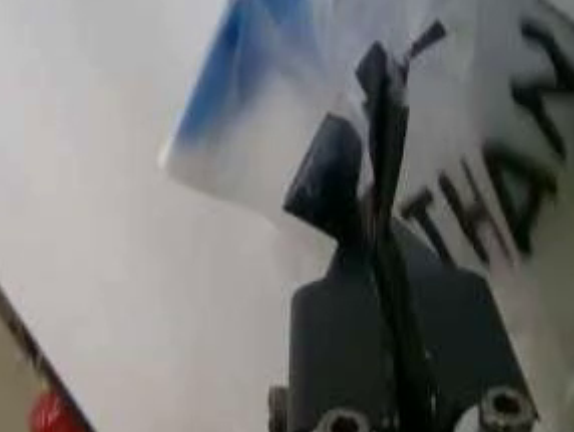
the camera and the spot at pixel [45, 165] more than 33 centimetres apart?
yep
Depth to the spot at pixel [117, 23], please. A rough figure will do.
around 46 centimetres
I want to know how far the spot at pixel [73, 336] is from the camera. A rough figure will do.
around 78 centimetres
I'd like to know the distance between the spot at pixel [95, 205] and the spot at pixel [73, 336]. A rough figure will do.
around 23 centimetres
What distance separates the spot at pixel [95, 205] from the camera? A rough figure will do.
around 59 centimetres
Depth of the spot at pixel [39, 127] from the viewer? A rough figure will do.
around 60 centimetres
How far apart, point to point, are the spot at pixel [117, 23] and the spot at pixel [39, 127]? A rough figure will do.
around 18 centimetres
How far is the spot at pixel [233, 366] from where the picture was taken? A rough figure will do.
around 56 centimetres
